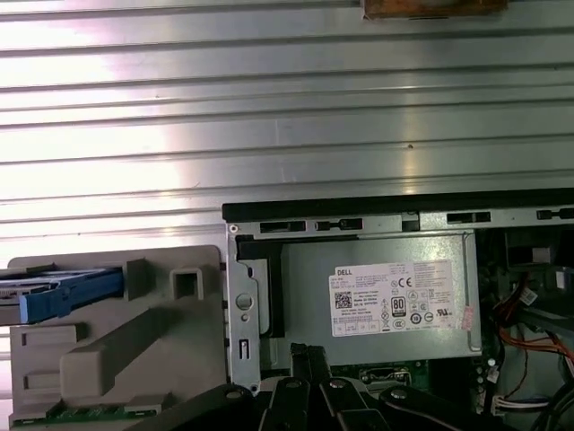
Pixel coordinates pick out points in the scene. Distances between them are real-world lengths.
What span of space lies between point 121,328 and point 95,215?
0.470ft

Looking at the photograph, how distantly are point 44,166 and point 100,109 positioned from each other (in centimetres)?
8.4

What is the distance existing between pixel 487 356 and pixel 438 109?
263 mm

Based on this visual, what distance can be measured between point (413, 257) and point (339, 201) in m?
0.059

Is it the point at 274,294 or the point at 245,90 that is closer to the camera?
the point at 274,294

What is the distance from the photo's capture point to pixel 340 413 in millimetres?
91

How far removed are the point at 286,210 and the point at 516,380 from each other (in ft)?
1.029

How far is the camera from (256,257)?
20.4 cm

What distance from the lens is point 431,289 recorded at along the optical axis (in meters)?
0.219

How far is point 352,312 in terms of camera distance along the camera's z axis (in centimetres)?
21.7

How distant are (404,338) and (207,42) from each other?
34.8 cm

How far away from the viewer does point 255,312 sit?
20.1cm

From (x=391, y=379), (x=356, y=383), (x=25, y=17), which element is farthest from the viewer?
(x=25, y=17)

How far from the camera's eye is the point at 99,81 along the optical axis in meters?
0.376

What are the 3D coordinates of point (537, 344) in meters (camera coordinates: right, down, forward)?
(0.229, 0.114, 0.321)

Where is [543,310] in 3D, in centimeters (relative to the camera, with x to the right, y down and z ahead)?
(24.4, 8.6, 33.5)

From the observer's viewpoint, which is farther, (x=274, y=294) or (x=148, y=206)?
(x=148, y=206)

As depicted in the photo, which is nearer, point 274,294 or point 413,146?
point 274,294

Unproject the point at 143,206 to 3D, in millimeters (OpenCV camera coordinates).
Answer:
(-152, -14, 373)

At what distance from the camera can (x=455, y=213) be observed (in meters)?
0.211

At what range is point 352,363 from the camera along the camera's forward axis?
0.216 metres

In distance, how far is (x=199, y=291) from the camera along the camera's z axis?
1.077ft

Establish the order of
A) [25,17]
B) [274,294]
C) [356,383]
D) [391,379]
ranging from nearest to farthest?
[356,383] < [274,294] < [391,379] < [25,17]
